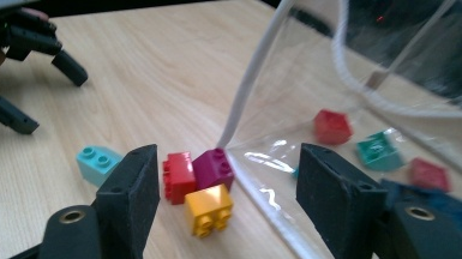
[request] Calling sorted(objects, key=lambda o: o.y) on pixel coordinates with y pointing down, which is last, the teal brick at (99, 158) or the yellow brick at (208, 203)?
[reply] the yellow brick
[request] If the aim is to nudge the yellow brick at (208, 203) so it ends up further from the teal brick at (99, 158), should the gripper contact the yellow brick at (208, 203) on its left or right side from the camera's perspective?
[reply] left
[request] Which way should I push the teal brick at (99, 158) to get it farther from the yellow brick at (208, 203): right or left, from the camera's view?
[reply] left
[request] In top-left-origin pixel coordinates, would checking whether the y of the teal brick at (99, 158) is below the y of the yellow brick at (208, 203) numerically return true?
[reply] yes
